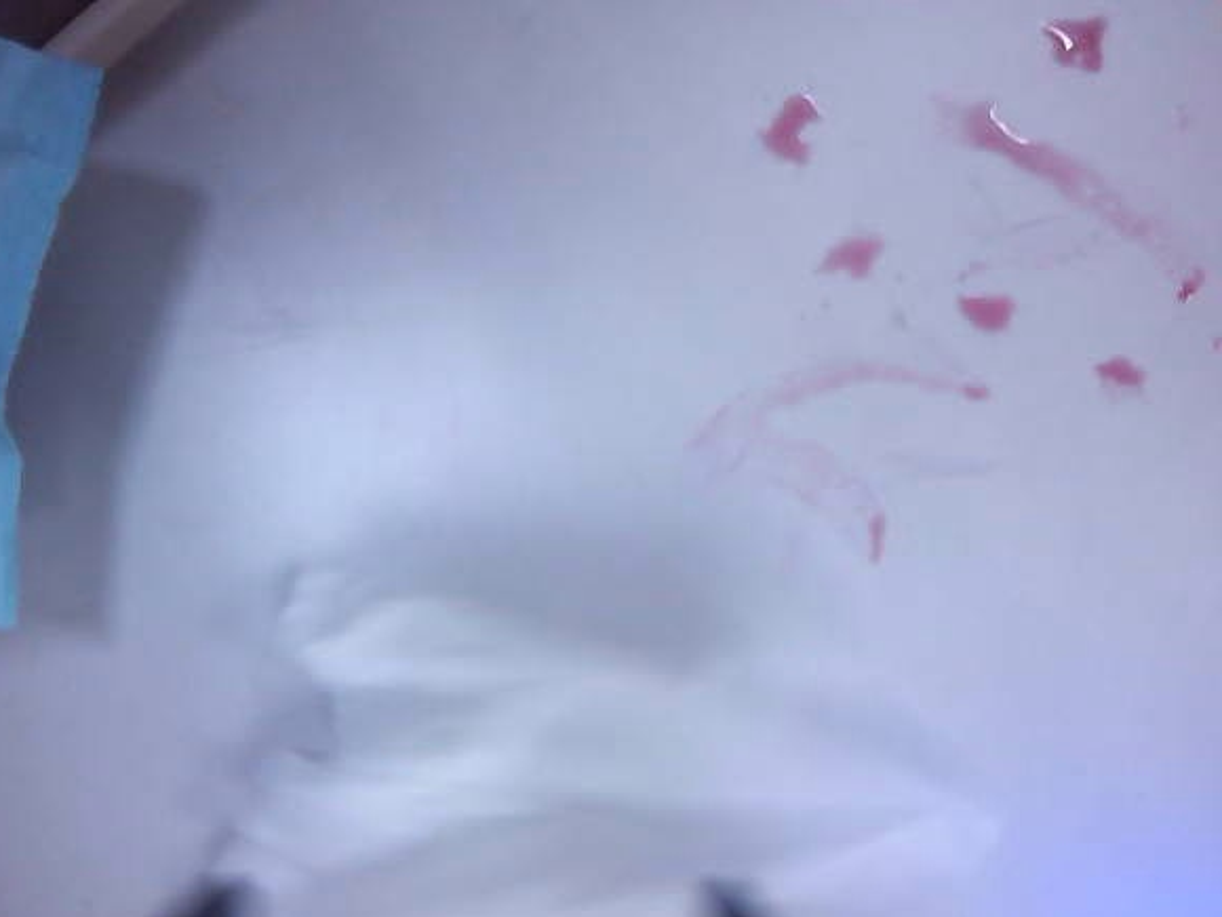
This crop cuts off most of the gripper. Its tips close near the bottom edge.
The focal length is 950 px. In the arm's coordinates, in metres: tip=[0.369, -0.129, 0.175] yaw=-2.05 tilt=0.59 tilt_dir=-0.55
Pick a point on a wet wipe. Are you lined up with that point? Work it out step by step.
Wet wipe: at (569, 791)
Going straight down, the gripper lands at: (497, 703)
Error right in the image ≈ 0.020 m
Error up in the image ≈ -0.023 m
Image right, in the arm's axes = (cos(yaw), sin(yaw)) = (cos(-2.05), sin(-2.05)) = (-0.461, -0.887)
Image up, in the arm's axes = (-sin(yaw), cos(yaw)) = (0.887, -0.461)
Move = error right × image right + error up × image up = 0.020 × (-0.461, -0.887) + (-0.023) × (0.887, -0.461) = (-0.030, -0.007) m
New position = tip + move = (0.369, -0.129) + (-0.030, -0.007) = (0.339, -0.136) m
Length of the move = √((-0.030)² + (-0.007)²) = 0.031 m
Lined up (within 0.02 m)? 0.031 ≥ 0.02, so no
